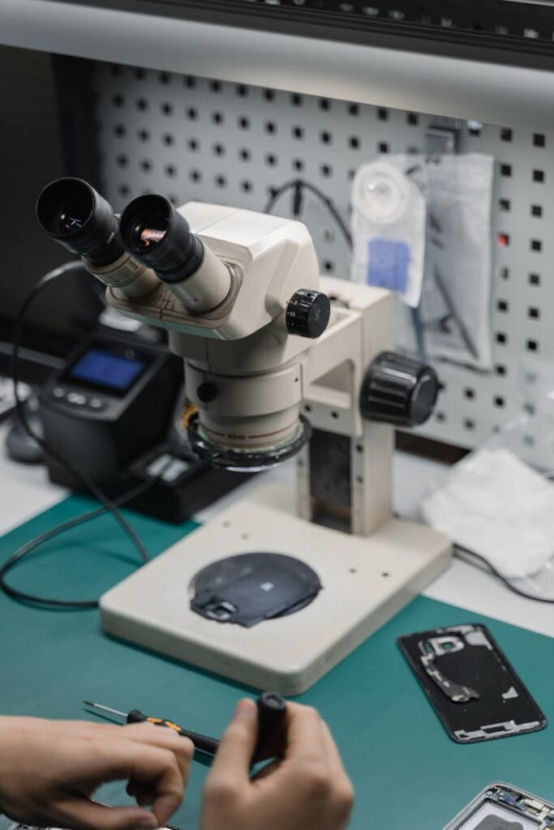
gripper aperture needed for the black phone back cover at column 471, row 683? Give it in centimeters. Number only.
6.6
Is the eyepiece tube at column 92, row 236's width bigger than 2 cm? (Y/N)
Y
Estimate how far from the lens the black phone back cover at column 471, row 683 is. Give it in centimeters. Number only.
136.6
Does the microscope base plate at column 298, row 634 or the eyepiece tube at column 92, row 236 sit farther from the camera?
microscope base plate
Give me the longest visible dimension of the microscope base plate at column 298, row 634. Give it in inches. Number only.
10.5
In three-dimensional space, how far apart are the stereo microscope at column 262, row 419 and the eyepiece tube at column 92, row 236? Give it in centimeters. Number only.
19.5
